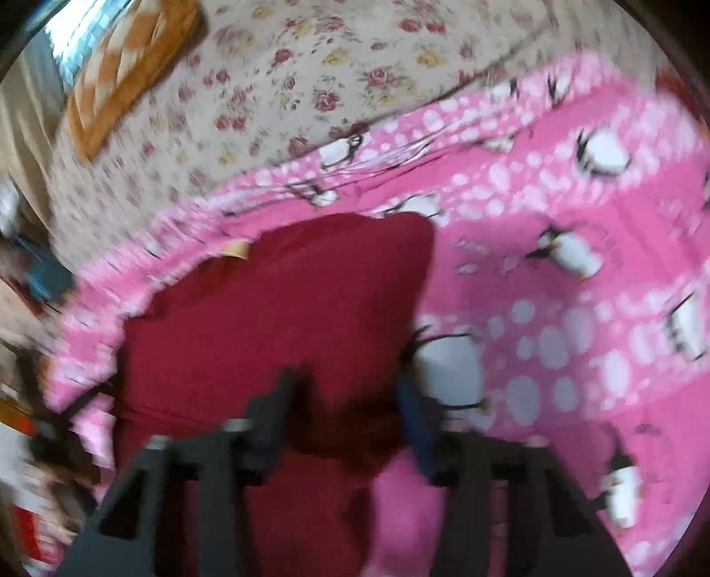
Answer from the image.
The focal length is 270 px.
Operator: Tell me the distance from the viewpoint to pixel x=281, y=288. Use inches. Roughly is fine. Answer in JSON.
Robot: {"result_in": 7}
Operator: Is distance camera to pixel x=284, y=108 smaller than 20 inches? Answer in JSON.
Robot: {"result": true}
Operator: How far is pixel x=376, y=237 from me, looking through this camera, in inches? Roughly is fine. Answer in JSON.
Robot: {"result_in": 6}
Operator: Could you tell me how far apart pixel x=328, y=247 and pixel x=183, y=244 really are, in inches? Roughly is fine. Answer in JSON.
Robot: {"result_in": 11}
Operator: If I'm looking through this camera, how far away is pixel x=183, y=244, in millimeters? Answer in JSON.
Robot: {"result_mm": 343}
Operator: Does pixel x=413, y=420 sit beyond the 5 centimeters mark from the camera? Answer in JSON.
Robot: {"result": true}
